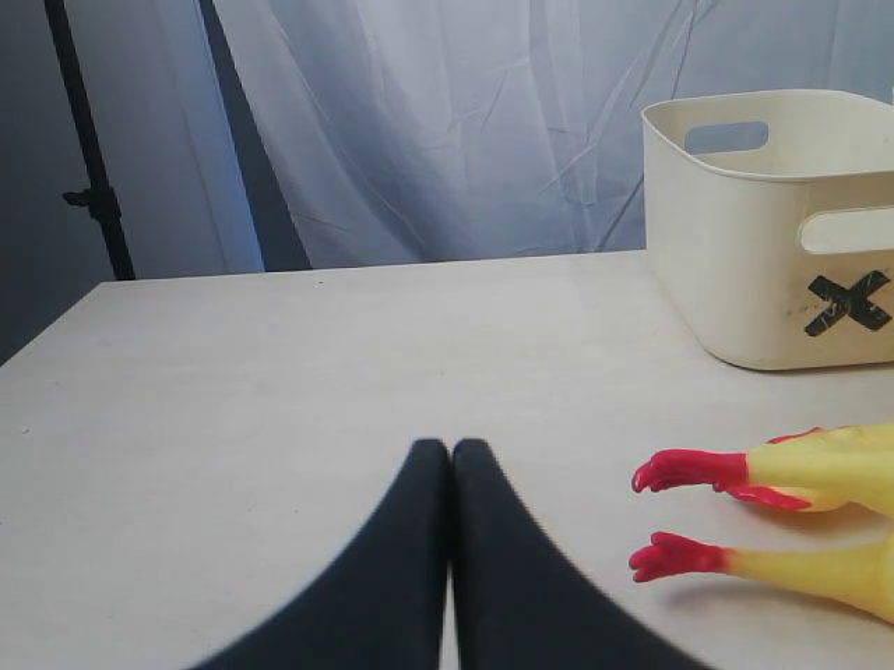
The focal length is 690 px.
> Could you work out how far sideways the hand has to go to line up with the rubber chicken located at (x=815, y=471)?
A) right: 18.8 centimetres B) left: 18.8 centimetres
A
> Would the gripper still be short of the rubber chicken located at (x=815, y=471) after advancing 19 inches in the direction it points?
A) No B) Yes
A
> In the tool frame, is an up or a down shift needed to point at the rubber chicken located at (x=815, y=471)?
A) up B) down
B
